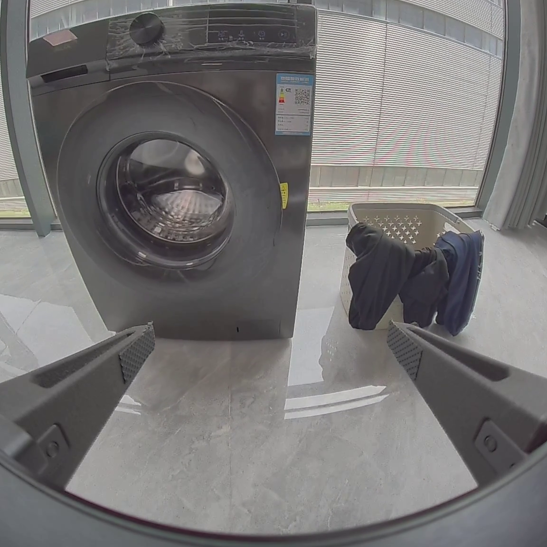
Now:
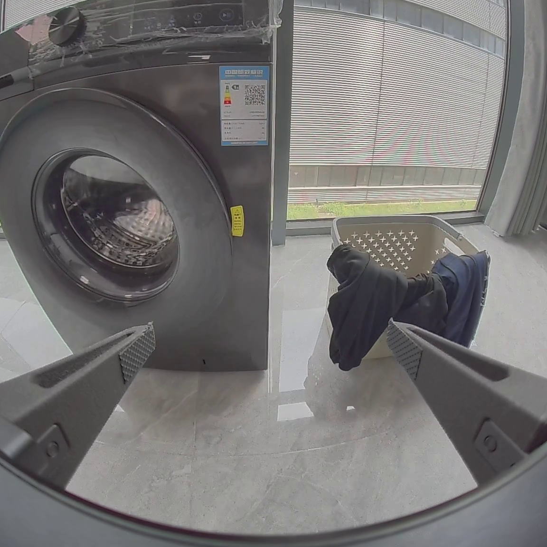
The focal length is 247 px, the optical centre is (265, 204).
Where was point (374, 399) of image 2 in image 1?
[387, 363]
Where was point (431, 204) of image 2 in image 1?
[432, 200]
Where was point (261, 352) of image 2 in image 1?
[288, 321]
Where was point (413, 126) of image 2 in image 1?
[416, 126]
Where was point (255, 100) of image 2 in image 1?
[302, 101]
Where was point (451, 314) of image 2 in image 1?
[452, 283]
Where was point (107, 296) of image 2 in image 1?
[158, 265]
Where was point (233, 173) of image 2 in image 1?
[279, 157]
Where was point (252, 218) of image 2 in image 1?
[294, 193]
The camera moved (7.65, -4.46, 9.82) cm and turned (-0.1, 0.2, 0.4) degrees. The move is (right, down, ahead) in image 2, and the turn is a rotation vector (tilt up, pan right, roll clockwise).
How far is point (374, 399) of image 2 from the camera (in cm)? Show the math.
Same point in image 1: (387, 363)
Lens distortion: too large to triangulate
Depth ~ 50.6 cm
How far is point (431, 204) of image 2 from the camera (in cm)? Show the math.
Same point in image 1: (432, 200)
Lens distortion: too large to triangulate
Depth ~ 139.0 cm
